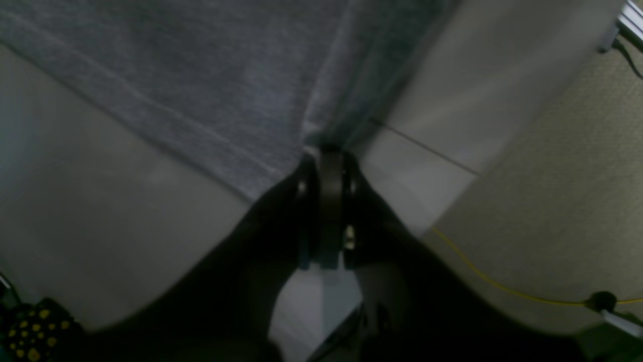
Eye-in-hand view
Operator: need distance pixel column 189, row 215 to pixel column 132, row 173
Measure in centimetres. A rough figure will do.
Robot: roughly 5cm
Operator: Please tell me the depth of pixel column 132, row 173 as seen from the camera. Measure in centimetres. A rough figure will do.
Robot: roughly 18cm
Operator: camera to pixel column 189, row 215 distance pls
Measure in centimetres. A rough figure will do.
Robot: roughly 18cm
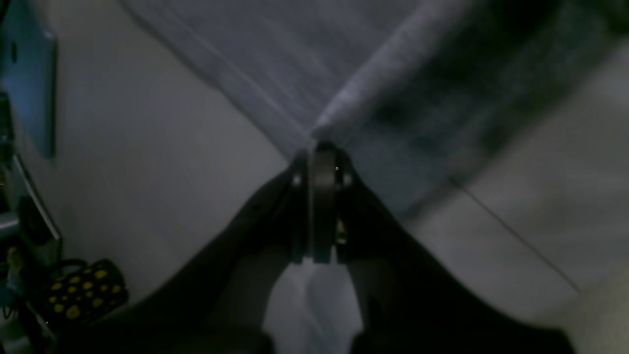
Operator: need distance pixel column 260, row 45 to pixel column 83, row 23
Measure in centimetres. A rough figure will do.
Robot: roughly 24cm
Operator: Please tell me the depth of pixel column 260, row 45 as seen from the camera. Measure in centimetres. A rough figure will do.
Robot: roughly 18cm
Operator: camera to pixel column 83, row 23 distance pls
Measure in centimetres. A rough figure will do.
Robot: roughly 28cm
